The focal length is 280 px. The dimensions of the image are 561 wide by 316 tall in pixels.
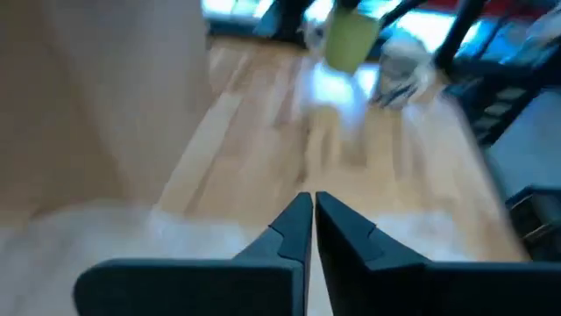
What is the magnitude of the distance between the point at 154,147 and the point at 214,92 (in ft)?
0.747

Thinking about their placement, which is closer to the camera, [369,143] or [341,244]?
[341,244]

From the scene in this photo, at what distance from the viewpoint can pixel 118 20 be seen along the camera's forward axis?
0.222m

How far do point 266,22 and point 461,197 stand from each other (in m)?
0.556

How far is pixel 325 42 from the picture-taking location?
500 millimetres

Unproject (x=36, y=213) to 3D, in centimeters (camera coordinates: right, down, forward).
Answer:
(-28.3, 6.0, 32.2)

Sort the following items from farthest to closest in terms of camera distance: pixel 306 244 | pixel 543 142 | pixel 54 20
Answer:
pixel 543 142
pixel 54 20
pixel 306 244

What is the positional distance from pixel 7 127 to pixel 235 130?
0.271m

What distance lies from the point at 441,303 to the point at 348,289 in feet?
0.106

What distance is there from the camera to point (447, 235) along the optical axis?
1.177ft

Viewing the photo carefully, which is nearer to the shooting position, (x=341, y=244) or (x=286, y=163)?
(x=341, y=244)

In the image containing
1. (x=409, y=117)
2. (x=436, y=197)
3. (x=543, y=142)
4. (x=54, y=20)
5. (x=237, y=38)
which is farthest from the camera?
(x=543, y=142)

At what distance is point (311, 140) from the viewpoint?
455 mm

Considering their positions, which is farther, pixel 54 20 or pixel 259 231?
pixel 259 231

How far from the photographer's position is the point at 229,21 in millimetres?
690

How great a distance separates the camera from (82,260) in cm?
29.2

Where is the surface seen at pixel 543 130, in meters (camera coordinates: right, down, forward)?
(1.659, -0.196, 1.785)

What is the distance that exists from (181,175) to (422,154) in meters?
0.370

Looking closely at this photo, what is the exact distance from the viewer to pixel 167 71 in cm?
31.7

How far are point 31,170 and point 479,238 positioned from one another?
51.0 centimetres

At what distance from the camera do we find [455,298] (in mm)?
35

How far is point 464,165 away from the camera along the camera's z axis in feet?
1.467

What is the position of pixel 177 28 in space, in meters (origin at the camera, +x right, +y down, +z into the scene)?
(-0.119, -0.149, 0.317)
